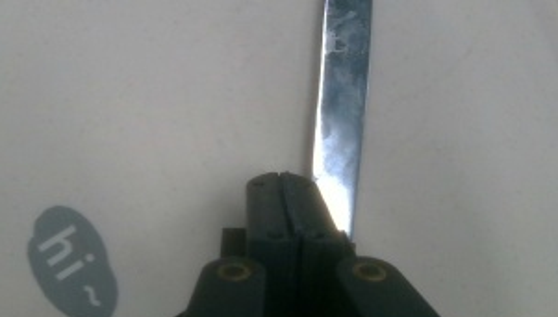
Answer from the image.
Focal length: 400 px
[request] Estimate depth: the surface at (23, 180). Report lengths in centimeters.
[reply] 9.7 cm
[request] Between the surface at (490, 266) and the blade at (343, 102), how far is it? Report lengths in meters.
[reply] 0.066 m
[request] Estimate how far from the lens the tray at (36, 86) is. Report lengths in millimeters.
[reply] 101 mm
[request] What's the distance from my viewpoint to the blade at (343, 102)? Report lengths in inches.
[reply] 4.8 in
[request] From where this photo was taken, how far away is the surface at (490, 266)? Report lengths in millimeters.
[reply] 124 mm
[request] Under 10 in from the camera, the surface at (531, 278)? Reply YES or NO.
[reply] YES
